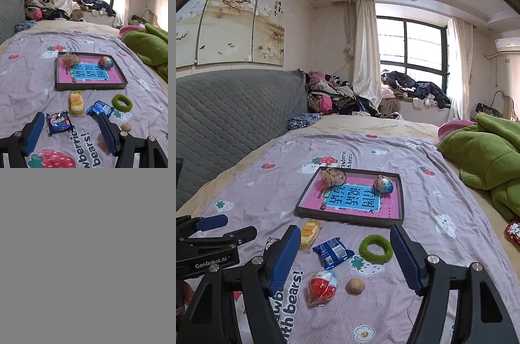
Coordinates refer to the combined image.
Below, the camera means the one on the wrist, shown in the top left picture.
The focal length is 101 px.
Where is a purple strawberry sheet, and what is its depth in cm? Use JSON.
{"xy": [21, 80], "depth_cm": 38.1}
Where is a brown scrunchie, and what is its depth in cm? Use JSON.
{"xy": [70, 58], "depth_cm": 43.0}
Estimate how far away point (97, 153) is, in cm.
21.3
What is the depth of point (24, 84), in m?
0.37
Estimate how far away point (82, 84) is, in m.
0.37
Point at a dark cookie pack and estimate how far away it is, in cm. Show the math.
Location: (59, 122)
Edges: (48, 124), (70, 121)
Apparent size = sqrt((70 - 48)**2 + (124 - 121)**2) = 22 px
True size ~ 6.0 cm
Depth = focal length * true size / apparent size = 101 * 6.0 / 22 = 27.5 cm
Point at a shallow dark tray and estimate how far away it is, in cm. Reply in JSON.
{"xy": [91, 87], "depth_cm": 38.4}
